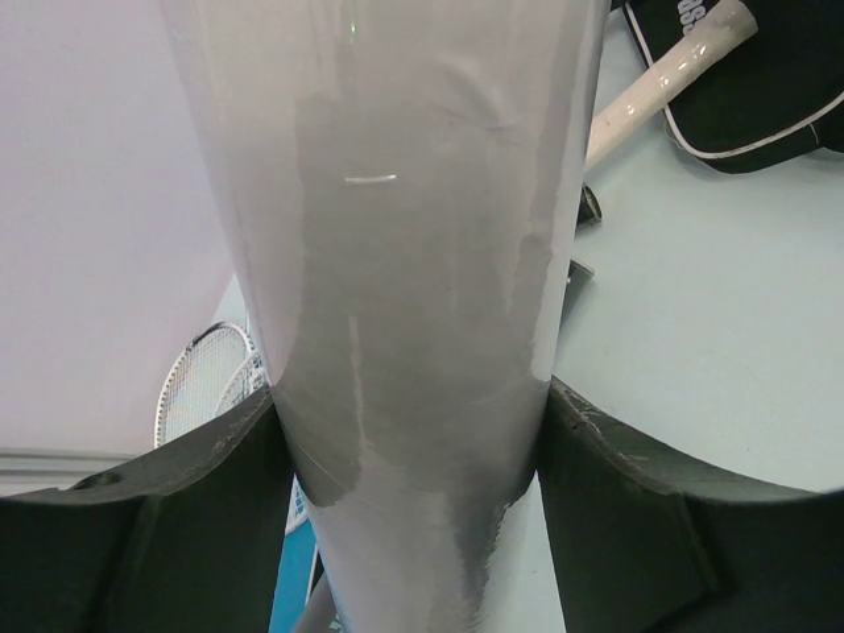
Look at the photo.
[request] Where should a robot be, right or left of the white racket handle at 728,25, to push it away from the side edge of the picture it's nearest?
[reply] right
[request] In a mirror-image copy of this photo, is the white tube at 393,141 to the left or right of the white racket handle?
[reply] right
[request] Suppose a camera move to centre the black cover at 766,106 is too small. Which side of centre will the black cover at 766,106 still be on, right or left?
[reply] right
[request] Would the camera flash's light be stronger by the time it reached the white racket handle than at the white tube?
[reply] no
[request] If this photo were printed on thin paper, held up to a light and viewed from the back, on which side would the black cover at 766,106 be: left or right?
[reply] left
